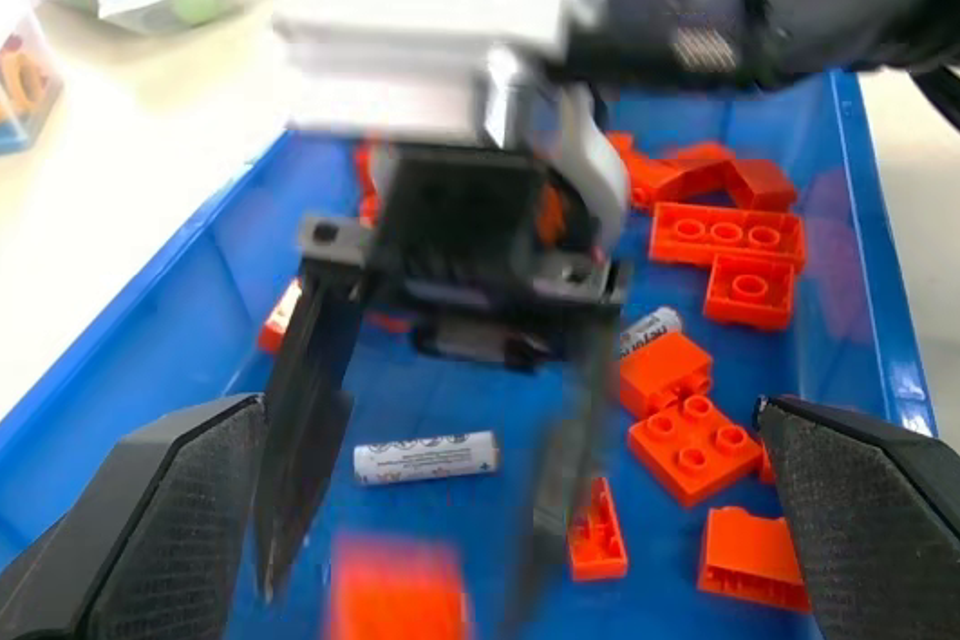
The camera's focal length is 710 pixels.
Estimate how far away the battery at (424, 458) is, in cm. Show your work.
Actual size ~ 4.6 cm
Opposite edges: (355, 466), (497, 451)
Size in pixels = sqrt((497 - 355)**2 + (466 - 451)**2) = 143 px
Depth = focal length * actual size / size in pixels = 710 * 4.6 / 143 = 22.8 cm
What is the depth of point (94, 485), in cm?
6.8
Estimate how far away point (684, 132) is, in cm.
34.3
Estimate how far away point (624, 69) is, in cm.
12.5
